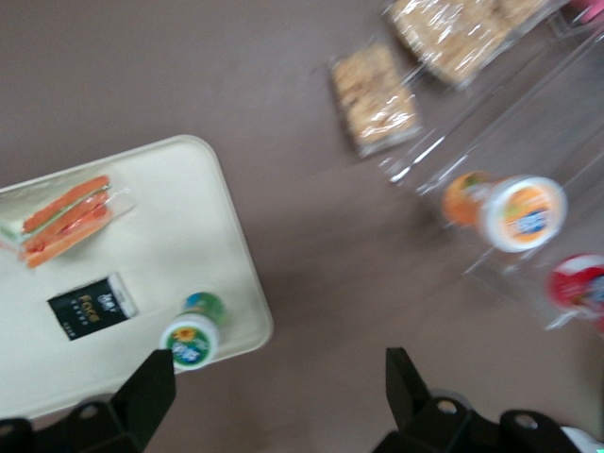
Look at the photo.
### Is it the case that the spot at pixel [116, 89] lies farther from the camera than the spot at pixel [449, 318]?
no

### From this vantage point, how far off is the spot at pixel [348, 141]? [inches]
16.3 inches

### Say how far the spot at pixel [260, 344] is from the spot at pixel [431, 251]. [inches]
9.5 inches

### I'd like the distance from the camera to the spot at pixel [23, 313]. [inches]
16.7 inches

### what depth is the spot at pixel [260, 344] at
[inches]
17.6 inches

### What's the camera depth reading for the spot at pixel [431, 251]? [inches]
17.8 inches

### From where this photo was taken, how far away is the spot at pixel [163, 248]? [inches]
16.6 inches

